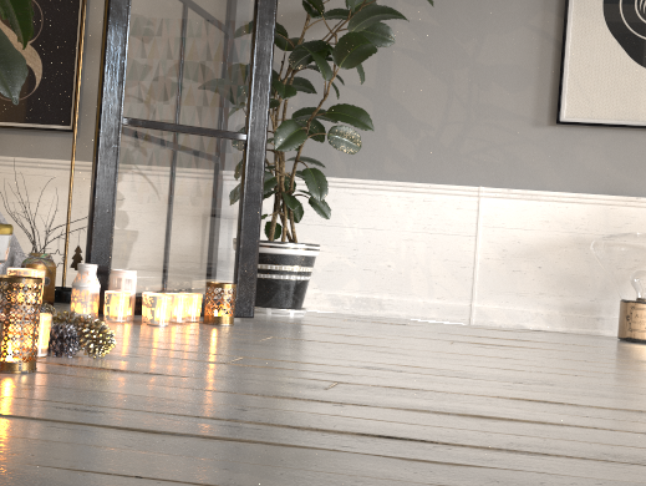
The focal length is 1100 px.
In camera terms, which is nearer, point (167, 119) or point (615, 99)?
point (167, 119)

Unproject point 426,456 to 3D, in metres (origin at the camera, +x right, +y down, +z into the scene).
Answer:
(0.15, 0.31, 1.62)

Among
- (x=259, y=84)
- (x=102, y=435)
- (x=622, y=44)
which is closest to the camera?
(x=102, y=435)

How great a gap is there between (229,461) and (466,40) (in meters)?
3.62

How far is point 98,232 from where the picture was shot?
3.66 meters

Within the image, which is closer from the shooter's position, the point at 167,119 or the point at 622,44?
the point at 167,119

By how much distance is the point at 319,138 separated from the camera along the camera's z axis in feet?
15.4

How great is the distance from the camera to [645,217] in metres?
4.66

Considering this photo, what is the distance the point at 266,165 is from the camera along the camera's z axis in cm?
498

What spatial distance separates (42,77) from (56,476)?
4.12m

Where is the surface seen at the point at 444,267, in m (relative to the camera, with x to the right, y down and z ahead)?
(0.53, 0.11, 4.82)

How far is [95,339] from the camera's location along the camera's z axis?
2.50m

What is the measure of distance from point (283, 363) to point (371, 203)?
7.35ft

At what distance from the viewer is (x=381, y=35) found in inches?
172

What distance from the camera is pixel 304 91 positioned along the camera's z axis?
4.73 metres

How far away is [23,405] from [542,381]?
1.38m

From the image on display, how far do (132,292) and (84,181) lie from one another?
1.70 metres

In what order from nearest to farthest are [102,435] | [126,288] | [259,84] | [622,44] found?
[102,435]
[126,288]
[259,84]
[622,44]

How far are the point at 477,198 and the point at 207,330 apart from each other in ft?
5.76

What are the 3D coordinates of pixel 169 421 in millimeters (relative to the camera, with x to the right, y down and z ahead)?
(-244, 284, 1759)

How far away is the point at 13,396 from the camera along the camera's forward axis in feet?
6.20

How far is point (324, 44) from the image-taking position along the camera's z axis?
4.33 metres
